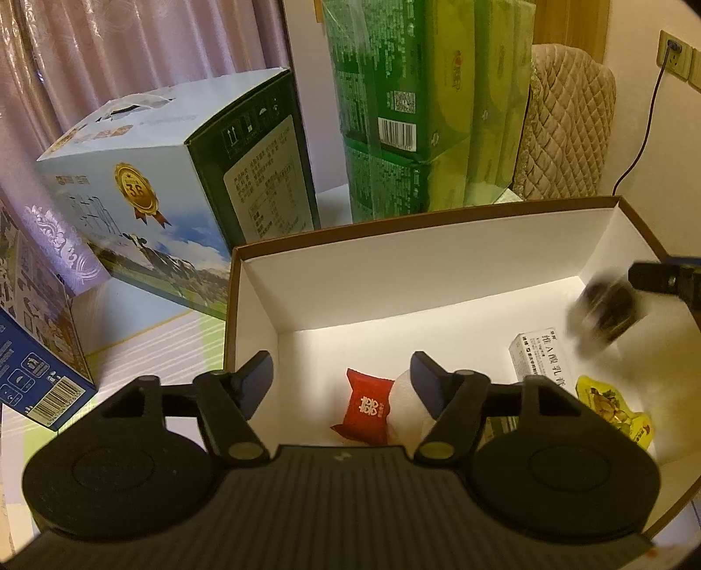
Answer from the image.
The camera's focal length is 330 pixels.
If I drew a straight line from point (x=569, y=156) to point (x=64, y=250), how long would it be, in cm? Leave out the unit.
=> 161.7
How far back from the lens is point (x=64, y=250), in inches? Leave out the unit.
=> 36.9
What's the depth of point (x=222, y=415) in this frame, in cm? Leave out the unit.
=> 7.3
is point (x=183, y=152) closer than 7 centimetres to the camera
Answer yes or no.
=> no
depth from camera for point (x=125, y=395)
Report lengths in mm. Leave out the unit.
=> 75
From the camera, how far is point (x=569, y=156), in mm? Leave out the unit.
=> 511
